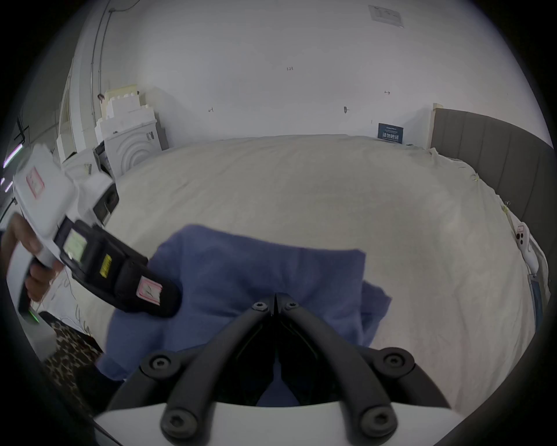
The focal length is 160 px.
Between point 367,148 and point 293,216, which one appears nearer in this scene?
point 293,216

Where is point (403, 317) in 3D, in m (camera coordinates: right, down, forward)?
(0.119, 0.090, 0.110)

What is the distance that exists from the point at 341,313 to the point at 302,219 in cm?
14.6

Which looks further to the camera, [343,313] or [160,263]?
[160,263]

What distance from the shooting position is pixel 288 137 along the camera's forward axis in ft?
2.715

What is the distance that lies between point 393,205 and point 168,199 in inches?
18.19

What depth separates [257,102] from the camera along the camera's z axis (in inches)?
36.41

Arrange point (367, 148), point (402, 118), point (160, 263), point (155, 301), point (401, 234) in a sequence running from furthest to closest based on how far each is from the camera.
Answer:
point (402, 118)
point (367, 148)
point (401, 234)
point (160, 263)
point (155, 301)

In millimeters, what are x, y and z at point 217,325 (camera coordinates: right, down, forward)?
(-51, 85, 115)

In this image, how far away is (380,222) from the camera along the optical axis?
0.698ft

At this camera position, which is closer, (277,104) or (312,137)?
(312,137)

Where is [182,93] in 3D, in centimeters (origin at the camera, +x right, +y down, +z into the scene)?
(-83.0, -112.2, 95.9)

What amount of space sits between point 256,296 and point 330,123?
43.01 inches

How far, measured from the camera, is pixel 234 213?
10.16 inches

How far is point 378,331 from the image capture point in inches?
4.25

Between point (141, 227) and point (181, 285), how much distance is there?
209mm

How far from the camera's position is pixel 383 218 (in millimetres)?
219

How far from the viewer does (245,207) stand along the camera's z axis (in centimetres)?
26.9

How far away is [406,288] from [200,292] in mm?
206

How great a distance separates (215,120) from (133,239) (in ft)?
3.966

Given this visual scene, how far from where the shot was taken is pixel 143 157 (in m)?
1.037

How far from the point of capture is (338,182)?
1.028ft

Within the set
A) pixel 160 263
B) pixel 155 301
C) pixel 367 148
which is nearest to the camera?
pixel 155 301
